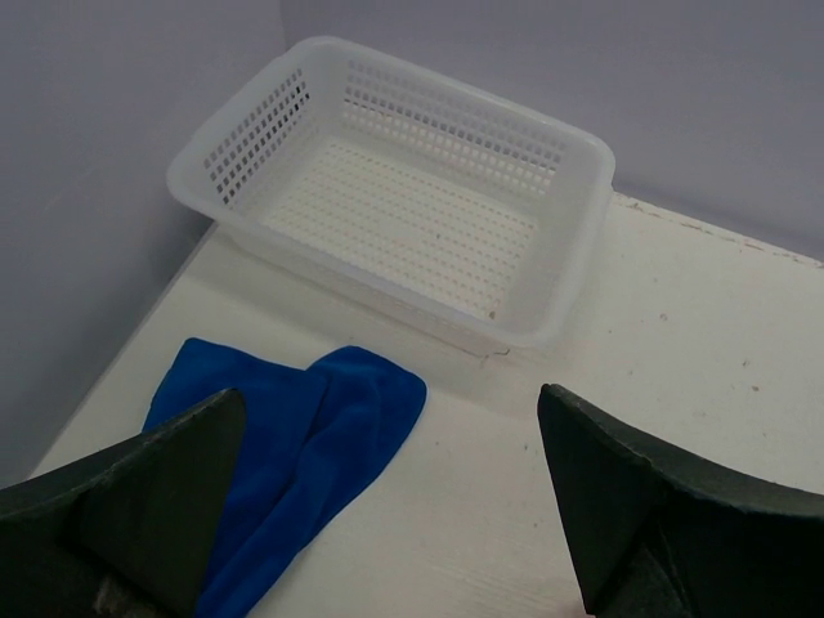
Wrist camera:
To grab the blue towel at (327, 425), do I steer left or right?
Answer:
Left.
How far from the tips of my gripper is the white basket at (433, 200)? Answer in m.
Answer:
0.442m.
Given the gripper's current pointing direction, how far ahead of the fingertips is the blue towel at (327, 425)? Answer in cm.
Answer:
11.7cm.
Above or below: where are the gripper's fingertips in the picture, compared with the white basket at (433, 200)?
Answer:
Below.
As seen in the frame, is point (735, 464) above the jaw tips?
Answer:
No.
